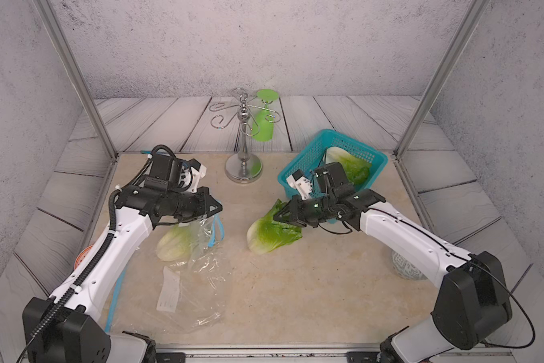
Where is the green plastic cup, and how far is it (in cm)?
(263, 124), 108.3 cm
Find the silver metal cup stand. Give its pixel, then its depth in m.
(246, 118), 0.976 m
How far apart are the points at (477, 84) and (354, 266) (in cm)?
63.3
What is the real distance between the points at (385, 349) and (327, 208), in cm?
33.4
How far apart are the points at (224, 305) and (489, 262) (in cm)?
62.4
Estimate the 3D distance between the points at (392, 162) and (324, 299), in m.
0.65
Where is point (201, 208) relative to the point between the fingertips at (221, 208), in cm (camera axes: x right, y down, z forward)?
-4.0, -1.1, -9.5
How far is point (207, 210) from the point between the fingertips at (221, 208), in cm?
11.0
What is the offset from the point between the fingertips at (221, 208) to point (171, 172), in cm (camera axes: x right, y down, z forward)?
-9.4, -9.1, -15.1
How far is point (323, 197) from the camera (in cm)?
71.6
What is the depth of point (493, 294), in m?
0.45
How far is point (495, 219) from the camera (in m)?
0.82
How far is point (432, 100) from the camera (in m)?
1.05
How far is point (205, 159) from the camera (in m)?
1.23
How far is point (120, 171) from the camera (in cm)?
120.3
